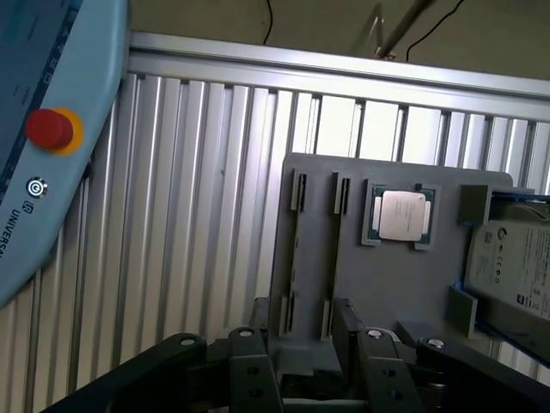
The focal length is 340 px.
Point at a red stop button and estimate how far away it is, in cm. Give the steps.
Pixel: (48, 128)
Endpoints: (48, 109), (48, 149)
Apparent size = 149 - 109 = 40 px
True size ≈ 2.9 cm
Depth = focal length · true size / apparent size = 340 · 2.9 / 40 = 24.6 cm
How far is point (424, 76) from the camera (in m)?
0.303
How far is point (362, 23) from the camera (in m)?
1.115
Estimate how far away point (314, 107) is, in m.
0.309
